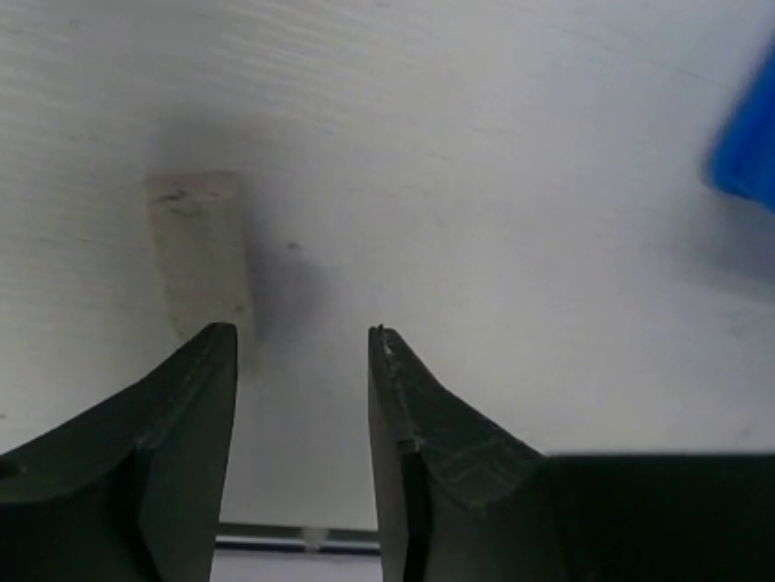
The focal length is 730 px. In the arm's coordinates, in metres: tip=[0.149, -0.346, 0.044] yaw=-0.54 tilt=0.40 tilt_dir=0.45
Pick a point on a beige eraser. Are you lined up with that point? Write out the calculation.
Beige eraser: at (197, 207)
Going straight down, the gripper lands at: (273, 260)
Error right in the image: about -0.016 m
Error up in the image: about 0.022 m
Image right, in the arm's axes = (cos(yaw), sin(yaw)) = (cos(-0.54), sin(-0.54)) = (0.858, -0.514)
Image up, in the arm's axes = (-sin(yaw), cos(yaw)) = (0.514, 0.858)
Move = error right * image right + error up * image up = -0.016 * (0.858, -0.514) + 0.022 * (0.514, 0.858) = (-0.002, 0.027) m
Target = tip + move = (0.149, -0.346) + (-0.002, 0.027) = (0.147, -0.319) m
Distance to move = sqrt((-0.002)^2 + 0.027^2) = 0.027 m
Lined up (within 0.02 m)? 0.027 >= 0.02, so no
